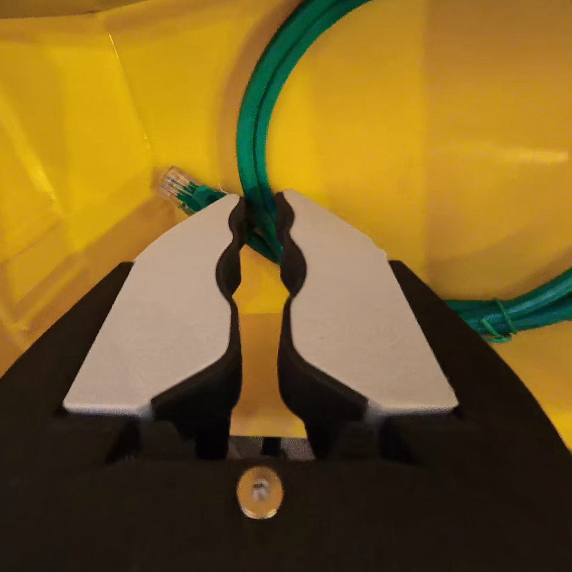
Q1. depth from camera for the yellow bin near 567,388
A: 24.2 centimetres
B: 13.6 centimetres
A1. B

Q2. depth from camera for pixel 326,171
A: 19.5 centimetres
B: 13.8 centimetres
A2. B

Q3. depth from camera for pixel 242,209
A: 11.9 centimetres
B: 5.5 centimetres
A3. A

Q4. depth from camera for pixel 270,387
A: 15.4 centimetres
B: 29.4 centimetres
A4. A

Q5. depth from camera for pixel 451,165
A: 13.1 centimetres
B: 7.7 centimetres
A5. A

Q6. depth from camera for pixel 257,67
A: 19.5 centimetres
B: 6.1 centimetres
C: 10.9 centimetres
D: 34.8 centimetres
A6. C

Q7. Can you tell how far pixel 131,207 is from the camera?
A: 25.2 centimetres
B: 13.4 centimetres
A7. B

